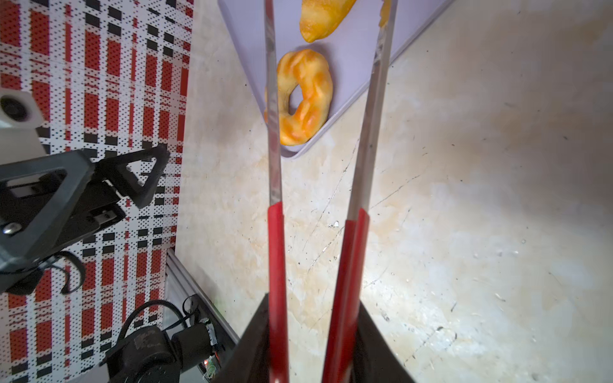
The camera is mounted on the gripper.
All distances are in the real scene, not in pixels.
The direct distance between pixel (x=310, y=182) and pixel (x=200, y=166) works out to 32.8 cm.
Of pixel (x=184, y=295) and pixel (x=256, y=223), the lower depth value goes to pixel (x=256, y=223).
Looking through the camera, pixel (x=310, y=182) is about 26.6 cm away.
